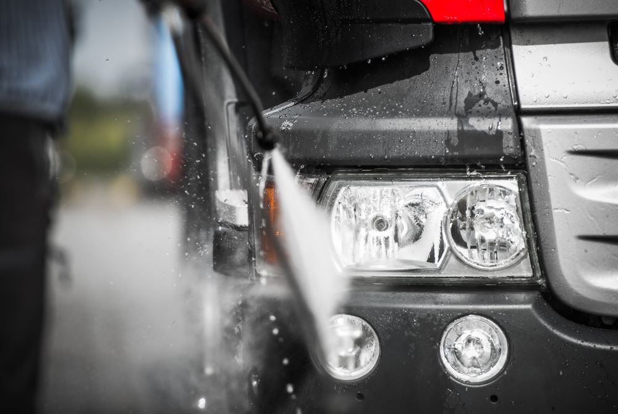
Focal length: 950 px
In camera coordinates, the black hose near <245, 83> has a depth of 164 cm.
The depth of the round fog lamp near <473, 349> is 182 cm.
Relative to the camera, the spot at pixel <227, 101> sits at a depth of 244 cm.
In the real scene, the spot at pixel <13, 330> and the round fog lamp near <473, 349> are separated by 85 cm, point to point.
